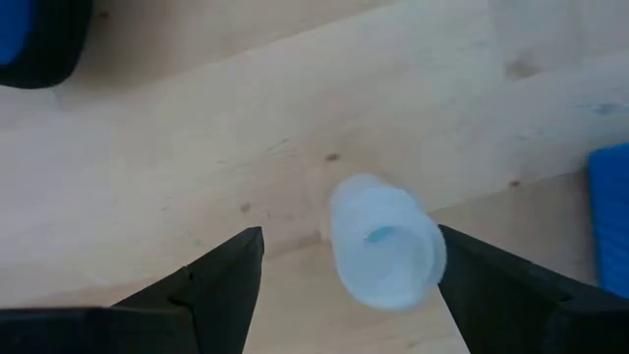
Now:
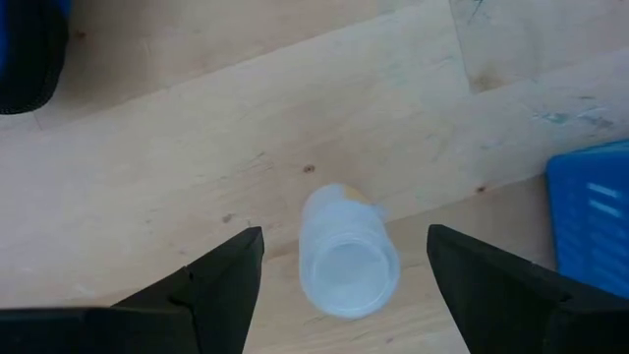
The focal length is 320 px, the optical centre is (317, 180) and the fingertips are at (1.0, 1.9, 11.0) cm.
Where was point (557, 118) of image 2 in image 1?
[601, 109]
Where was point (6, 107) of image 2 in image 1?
[26, 82]
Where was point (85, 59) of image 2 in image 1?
[108, 40]
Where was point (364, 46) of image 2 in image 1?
[393, 31]
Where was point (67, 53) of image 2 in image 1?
[89, 33]
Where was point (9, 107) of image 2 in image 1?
[29, 83]
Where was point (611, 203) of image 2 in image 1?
out of view
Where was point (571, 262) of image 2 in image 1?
[617, 263]
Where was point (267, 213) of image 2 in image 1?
[289, 204]
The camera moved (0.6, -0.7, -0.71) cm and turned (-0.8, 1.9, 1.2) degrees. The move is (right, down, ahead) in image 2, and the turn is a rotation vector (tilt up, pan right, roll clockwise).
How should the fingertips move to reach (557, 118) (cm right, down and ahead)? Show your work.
In image 1: (601, 109)
Lens distortion: small
Without the rotation = (601, 109) rotated by (0.8, -1.9, -1.2) degrees = (582, 101)
Shift in x = 582 − 557 = 25 px
Pixels from centre = 582 − 317 = 265 px
Depth = (focal length × move right − pixels from centre × move ahead) ÷ shift = (320 × 0.6 − 265 × (-0.71)) ÷ 25 = (192 − (-188.15)) ÷ 25 = 380.15 ÷ 25 = 15.2 cm
Right of the camera ≈ 11.6 cm
Down from the camera ≈ -3.0 cm
Offset = (right, down, depth) − fingertips = (11.6, -3.0, 15.2) − (1.0, 1.9, 11.0) = (10.6, -4.9, 4.2) cm
Between the fingers? no
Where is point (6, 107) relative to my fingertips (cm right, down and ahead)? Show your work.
In image 1: (26, 82)
Lens distortion: small
Without the rotation = (26, 82) rotated by (0.8, -1.9, -1.2) degrees = (3, 80)
Shift in y = 80 − 107 = -27 px
Pixels from centre = 80 − 180 = -100 px
Depth = (focal length × move down − pixels from centre × move ahead) ÷ shift = (320 × (-0.7) − (-100) × (-0.71)) ÷ (-27) = (-224 − 71) ÷ (-27) = -295 ÷ (-27) = 10.9 cm
Right of the camera = (x − centre x) × depth ÷ focal length = (6 − 317) × 10.9 ÷ 320 = -10.6 cm
Down from the camera = (y − centre y) × depth ÷ focal length = (107 − 180) × 10.9 ÷ 320 = -2.5 cm
Offset = (right, down, depth) − fingertips = (-10.6, -2.5, 10.9) − (1.0, 1.9, 11.0) = (-11.6, -4.4, -0.1) cm
Between the fingers? no
